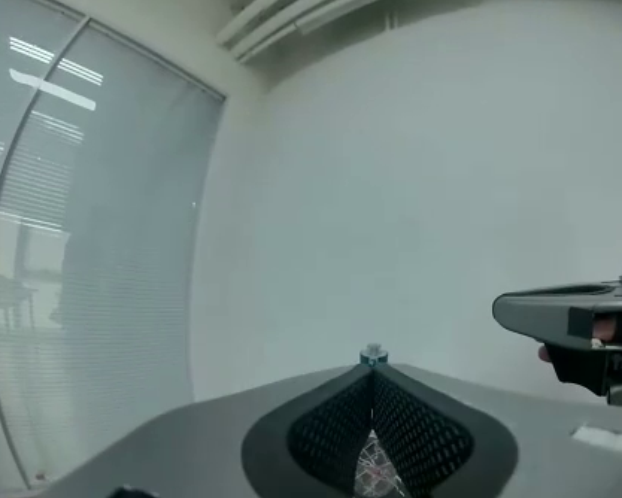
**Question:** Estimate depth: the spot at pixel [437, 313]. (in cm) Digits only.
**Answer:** 66.9

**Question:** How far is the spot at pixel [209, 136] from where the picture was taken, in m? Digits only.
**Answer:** 1.415

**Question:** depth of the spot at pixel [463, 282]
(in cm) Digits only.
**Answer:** 62.9

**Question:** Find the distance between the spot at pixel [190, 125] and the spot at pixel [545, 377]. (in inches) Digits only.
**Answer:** 83.0

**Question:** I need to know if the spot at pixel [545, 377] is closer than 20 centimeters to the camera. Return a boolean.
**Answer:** False

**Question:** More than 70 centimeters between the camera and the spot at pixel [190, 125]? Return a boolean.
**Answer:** True

